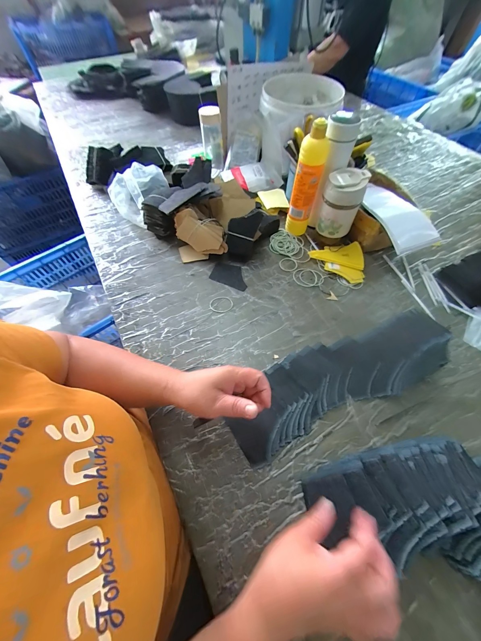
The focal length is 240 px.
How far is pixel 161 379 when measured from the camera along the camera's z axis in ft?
1.02

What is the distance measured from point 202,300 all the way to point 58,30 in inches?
75.67

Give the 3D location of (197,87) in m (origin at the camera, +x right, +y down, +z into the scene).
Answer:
(-0.166, -0.904, 0.932)

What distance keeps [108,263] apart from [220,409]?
1.545 feet

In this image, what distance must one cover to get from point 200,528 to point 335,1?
174.1 cm

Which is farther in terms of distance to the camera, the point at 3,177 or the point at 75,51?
the point at 75,51

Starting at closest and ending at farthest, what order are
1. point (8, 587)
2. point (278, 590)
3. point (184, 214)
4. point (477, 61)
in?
point (8, 587) < point (278, 590) < point (184, 214) < point (477, 61)

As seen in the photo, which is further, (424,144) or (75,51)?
(75,51)

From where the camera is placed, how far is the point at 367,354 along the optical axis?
432 mm

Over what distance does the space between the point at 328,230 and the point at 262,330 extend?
290 millimetres

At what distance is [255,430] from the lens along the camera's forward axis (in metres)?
0.38

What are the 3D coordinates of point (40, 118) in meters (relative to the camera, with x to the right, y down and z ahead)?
(-0.802, -0.812, 0.965)

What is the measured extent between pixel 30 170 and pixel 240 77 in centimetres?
100.1

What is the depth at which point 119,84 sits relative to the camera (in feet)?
3.39

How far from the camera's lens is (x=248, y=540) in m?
0.31

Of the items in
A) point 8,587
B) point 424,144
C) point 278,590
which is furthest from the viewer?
point 424,144

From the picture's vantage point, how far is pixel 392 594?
0.740 feet

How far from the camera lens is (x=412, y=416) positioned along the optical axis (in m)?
0.39

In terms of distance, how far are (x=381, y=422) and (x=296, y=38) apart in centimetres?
103.1

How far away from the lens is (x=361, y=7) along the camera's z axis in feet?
2.98

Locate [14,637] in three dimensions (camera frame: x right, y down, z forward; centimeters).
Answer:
(-12.8, 18.0, 13.6)

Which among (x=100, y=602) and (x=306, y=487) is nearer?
(x=100, y=602)

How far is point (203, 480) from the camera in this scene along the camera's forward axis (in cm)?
34.6
